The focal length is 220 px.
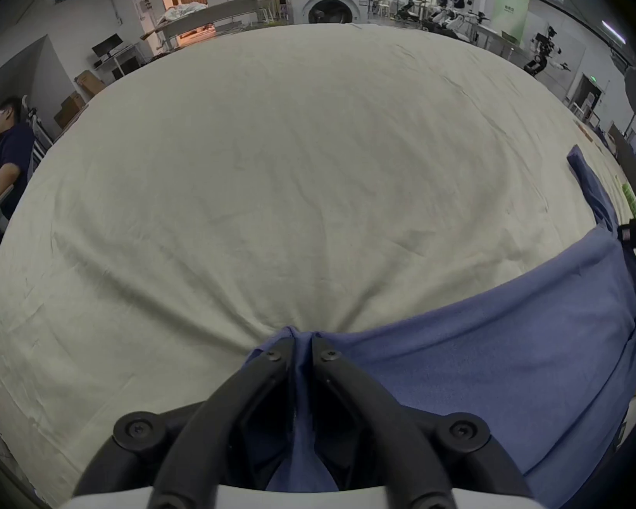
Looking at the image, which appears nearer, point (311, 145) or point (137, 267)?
point (137, 267)

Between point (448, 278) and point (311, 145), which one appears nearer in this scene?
point (448, 278)

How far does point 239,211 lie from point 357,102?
0.501 ft

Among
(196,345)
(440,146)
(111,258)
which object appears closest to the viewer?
(196,345)

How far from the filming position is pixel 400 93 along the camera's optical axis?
0.616 ft

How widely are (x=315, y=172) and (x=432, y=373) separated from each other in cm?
14.4

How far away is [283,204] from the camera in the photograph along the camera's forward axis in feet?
0.450

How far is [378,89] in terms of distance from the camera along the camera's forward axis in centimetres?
18.7

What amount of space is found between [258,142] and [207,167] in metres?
0.043

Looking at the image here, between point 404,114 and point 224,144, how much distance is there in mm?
165

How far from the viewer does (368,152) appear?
5.84 inches

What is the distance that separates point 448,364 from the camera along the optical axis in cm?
10.1

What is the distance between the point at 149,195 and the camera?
0.131 metres

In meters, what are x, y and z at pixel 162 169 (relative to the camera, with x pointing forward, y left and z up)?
(0.142, 0.127, 0.070)

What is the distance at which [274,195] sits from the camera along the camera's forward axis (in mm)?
137

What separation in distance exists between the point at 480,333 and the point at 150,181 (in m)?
0.257

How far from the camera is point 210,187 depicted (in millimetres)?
134

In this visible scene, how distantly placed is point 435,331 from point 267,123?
191 mm

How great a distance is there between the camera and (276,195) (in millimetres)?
137

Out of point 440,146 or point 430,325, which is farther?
point 440,146

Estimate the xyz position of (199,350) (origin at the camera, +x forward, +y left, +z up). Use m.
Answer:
(0.087, 0.055, -0.046)

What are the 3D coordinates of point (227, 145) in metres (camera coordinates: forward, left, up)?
(0.149, 0.070, 0.086)

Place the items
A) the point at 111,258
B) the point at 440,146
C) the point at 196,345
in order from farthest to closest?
1. the point at 440,146
2. the point at 111,258
3. the point at 196,345
